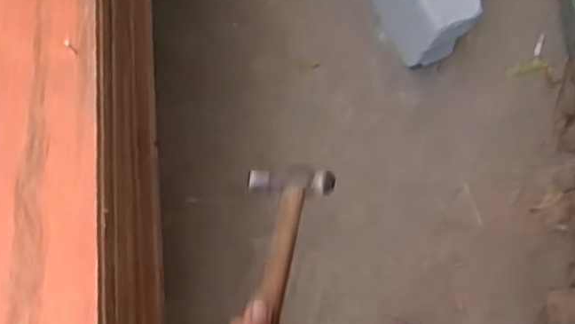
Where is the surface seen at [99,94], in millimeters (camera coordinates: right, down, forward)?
(-171, -60, 561)

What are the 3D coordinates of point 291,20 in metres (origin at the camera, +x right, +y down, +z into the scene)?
(0.005, -0.276, 1.270)

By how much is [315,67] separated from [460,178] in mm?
358

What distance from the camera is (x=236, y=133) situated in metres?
1.198

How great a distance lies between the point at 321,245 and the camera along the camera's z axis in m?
1.172

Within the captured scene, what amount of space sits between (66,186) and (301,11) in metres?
0.843

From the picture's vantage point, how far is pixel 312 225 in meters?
1.182

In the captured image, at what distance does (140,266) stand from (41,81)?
0.258 metres

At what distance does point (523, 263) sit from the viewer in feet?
3.773

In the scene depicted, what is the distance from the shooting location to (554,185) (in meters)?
1.195

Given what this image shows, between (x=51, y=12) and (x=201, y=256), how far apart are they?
0.673 m

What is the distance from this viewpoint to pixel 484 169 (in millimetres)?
1229

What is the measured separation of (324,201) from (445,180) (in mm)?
244

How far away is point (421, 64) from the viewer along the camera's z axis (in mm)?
1239

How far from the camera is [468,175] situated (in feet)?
4.031

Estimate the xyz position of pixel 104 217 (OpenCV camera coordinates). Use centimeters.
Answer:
(-16.4, 5.1, 54.3)

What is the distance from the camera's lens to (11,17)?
0.555m
